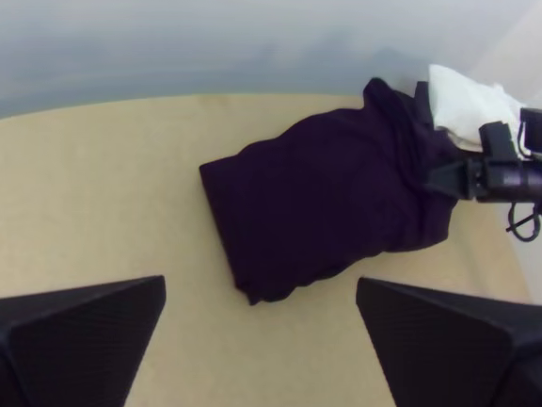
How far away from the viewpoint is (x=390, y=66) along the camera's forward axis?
0.737 meters

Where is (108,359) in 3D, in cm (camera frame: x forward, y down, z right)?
(6.8, 3.9, -4.0)

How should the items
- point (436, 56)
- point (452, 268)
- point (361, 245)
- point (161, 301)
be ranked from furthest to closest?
point (436, 56) > point (452, 268) > point (361, 245) > point (161, 301)

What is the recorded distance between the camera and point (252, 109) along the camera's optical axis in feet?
1.528

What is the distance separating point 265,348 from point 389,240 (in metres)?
0.190

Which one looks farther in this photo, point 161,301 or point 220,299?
point 220,299

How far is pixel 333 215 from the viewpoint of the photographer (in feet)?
1.219

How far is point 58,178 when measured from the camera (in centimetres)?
30.5

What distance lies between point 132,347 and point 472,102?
2.224 feet

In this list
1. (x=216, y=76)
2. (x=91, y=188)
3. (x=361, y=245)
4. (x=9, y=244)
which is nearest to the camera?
(x=9, y=244)

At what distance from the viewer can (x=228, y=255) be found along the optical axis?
0.336 m

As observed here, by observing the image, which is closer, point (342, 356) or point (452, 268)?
point (342, 356)

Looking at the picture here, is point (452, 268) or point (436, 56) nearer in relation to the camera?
point (452, 268)

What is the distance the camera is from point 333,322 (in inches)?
14.19

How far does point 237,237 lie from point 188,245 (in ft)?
0.174

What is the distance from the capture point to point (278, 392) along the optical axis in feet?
0.979

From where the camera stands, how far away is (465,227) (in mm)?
561

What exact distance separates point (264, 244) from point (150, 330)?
0.257m

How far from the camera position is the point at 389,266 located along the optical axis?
1.424 feet

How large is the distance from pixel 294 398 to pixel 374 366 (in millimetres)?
115

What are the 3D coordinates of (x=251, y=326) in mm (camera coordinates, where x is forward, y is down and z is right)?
(322, 128, -19)

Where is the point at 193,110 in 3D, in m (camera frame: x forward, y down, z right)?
(0.421, -0.126, -0.105)

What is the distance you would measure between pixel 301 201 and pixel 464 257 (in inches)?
14.45
